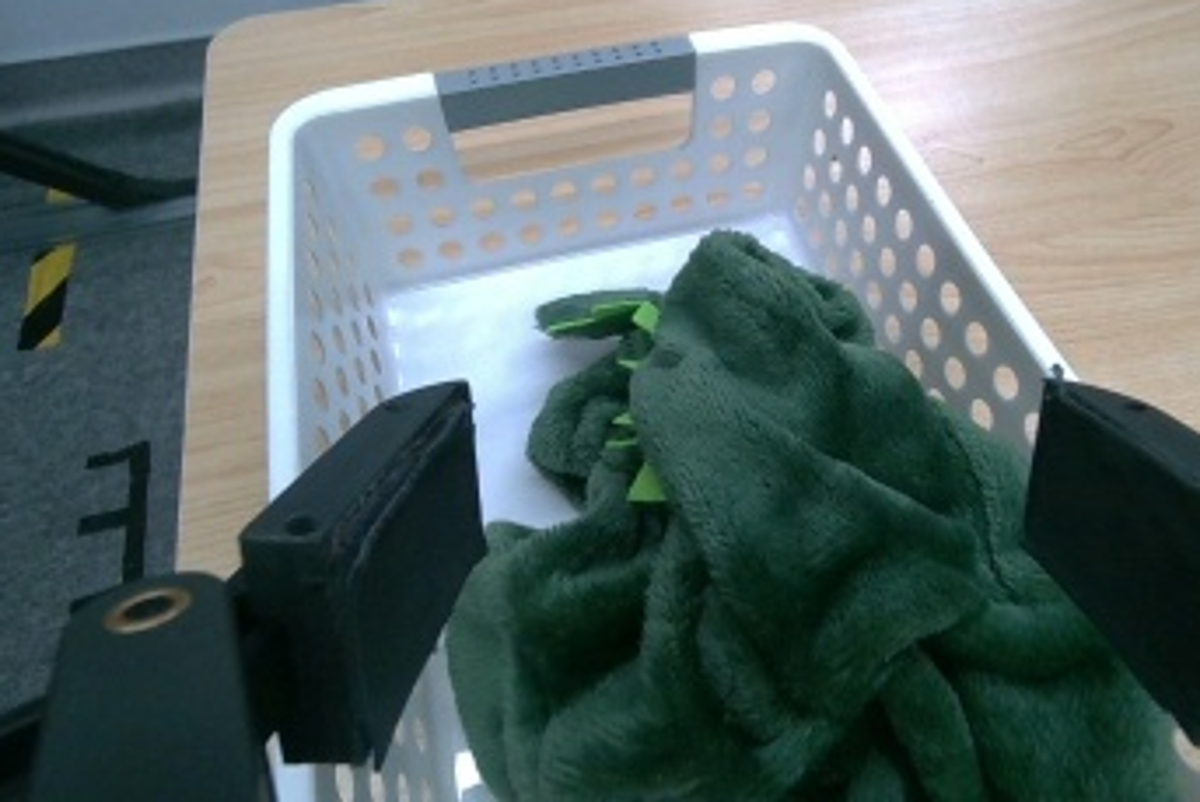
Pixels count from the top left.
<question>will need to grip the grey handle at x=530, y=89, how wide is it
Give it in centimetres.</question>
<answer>~1.7 centimetres</answer>
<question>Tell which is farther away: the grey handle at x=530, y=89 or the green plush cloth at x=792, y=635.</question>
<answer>The grey handle</answer>
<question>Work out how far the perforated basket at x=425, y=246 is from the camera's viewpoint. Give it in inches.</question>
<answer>~10.2 inches</answer>
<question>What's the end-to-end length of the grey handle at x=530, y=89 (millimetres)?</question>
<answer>~78 millimetres</answer>
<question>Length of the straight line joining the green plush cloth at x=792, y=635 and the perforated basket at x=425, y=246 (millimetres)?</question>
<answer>~188 millimetres</answer>
